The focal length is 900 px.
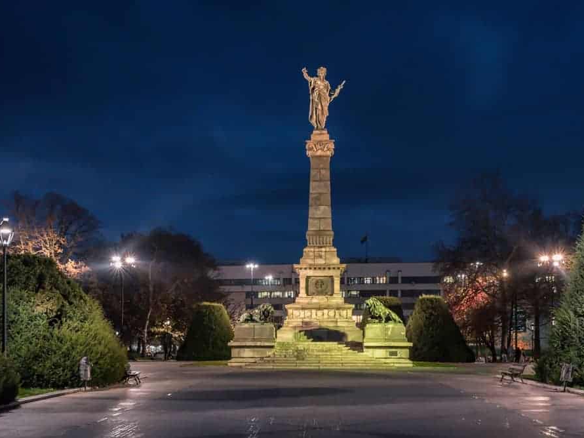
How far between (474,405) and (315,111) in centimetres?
3599

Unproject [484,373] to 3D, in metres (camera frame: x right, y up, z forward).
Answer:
(8.63, -6.94, 40.20)

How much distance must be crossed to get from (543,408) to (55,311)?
15.3m

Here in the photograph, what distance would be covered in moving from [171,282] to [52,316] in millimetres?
48414

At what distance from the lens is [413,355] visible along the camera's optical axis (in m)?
55.2

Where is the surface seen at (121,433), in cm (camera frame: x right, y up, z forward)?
(-311, -391, 1637)

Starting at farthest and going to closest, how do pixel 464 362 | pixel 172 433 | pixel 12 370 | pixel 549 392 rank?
pixel 464 362 > pixel 549 392 > pixel 12 370 > pixel 172 433

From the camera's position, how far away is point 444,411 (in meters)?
20.5

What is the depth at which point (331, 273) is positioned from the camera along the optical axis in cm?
5311

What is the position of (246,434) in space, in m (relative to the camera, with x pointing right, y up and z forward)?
(-0.82, -3.85, 16.02)

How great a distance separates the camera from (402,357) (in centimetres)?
4726

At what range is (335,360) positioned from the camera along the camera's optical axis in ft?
148

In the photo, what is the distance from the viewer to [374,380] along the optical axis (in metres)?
32.4

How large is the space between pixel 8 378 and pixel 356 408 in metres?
8.66

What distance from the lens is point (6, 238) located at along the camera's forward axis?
26375mm

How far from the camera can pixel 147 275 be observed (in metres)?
74.1

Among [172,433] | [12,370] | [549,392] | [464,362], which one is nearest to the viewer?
[172,433]

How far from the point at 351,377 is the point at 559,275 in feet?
94.2

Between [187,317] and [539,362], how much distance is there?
48.3m

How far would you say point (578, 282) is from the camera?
27.2 meters

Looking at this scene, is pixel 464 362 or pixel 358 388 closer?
pixel 358 388

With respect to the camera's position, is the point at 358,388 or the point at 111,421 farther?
the point at 358,388

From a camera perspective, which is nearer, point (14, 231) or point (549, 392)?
point (549, 392)
